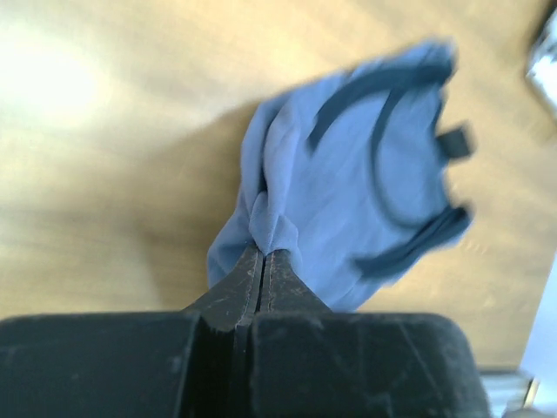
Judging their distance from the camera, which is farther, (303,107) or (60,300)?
(303,107)

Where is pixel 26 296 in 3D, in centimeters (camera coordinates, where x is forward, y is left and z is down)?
(23.8, 18.0, 5.8)

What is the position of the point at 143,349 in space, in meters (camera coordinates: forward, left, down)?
(0.032, 0.013, 0.013)

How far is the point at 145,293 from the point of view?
0.918 ft

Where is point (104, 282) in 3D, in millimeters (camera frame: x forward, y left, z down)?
(263, 137, 53)

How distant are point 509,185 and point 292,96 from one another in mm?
417

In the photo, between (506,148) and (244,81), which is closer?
(244,81)

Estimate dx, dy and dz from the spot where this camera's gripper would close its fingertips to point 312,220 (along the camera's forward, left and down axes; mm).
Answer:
(198, -38, -9)

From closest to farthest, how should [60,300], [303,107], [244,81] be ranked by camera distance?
[60,300] → [244,81] → [303,107]

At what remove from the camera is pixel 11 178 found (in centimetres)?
22.4

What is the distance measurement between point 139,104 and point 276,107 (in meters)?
0.113

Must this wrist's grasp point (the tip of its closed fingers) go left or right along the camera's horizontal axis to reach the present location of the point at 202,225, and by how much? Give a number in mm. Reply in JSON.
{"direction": "left", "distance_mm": 62}

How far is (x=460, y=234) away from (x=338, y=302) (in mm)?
200

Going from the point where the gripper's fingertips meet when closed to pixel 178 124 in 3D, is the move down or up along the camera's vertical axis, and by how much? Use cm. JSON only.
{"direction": "up", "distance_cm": 8.7}

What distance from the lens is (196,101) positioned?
0.275 m

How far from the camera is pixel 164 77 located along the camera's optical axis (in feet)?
0.853

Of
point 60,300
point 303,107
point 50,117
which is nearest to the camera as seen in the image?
point 50,117

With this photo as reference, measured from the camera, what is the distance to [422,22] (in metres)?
0.381

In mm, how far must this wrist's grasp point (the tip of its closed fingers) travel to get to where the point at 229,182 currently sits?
162

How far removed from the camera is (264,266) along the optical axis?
11.4 cm

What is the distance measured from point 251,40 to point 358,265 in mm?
252

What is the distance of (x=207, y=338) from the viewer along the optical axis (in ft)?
0.140

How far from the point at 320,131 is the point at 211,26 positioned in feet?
0.438

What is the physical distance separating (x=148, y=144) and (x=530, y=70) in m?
0.540

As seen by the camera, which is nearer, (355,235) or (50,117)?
(50,117)

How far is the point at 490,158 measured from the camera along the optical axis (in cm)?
49.1

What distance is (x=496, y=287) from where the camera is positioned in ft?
1.844
